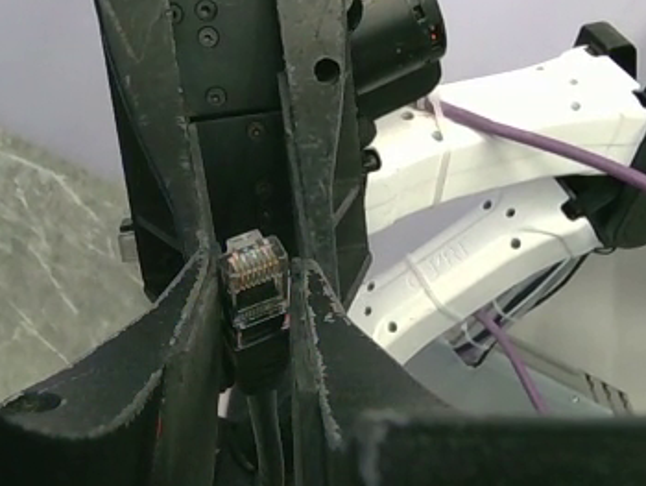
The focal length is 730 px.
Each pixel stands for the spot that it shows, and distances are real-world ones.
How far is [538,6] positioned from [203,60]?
554 millimetres

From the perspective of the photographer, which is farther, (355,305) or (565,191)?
(355,305)

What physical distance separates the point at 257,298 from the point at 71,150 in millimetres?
696

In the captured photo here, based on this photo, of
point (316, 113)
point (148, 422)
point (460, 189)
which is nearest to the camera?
point (148, 422)

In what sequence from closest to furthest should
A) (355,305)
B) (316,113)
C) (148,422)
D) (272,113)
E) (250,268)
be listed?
(148,422), (250,268), (316,113), (272,113), (355,305)

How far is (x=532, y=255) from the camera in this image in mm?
468

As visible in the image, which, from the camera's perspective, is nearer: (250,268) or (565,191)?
(250,268)

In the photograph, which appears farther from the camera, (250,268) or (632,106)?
(632,106)

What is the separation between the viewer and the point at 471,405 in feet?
2.772

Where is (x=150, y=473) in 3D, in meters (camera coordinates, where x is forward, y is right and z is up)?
(0.066, -0.015, -0.021)

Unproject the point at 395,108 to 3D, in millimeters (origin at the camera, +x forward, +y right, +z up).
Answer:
(337, 34, 63)

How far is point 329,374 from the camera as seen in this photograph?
0.088 m

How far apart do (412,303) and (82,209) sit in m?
0.384

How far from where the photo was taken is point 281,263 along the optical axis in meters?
0.135

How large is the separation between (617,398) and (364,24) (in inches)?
35.68

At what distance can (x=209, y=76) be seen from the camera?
0.207m

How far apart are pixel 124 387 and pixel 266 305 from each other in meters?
0.055

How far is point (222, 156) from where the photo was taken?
0.216m

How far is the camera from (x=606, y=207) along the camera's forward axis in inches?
17.75

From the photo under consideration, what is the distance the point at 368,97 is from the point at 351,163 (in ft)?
0.375

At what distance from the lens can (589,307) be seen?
1.002 m

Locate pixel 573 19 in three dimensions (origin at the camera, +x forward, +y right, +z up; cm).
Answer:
(68.1, 23.8, 21.3)

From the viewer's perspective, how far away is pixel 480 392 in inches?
34.32
